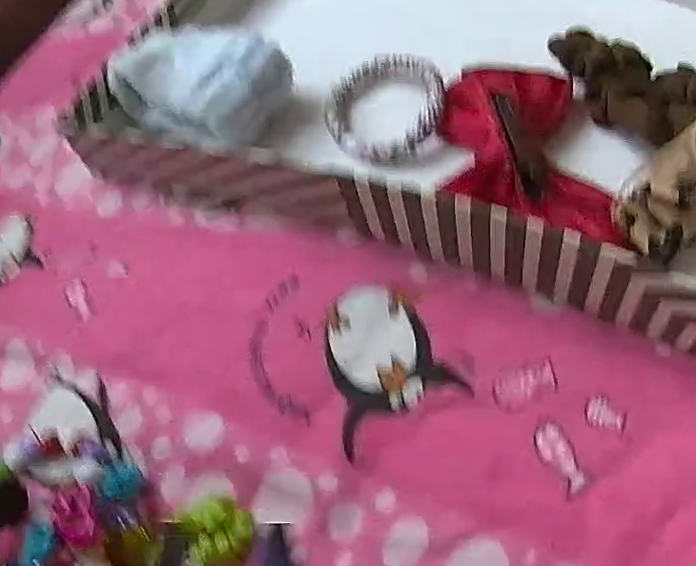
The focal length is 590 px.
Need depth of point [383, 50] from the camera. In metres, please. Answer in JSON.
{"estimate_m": 0.275}
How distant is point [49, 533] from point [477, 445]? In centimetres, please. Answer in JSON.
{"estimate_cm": 13.1}
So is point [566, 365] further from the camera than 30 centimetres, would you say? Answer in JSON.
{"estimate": false}
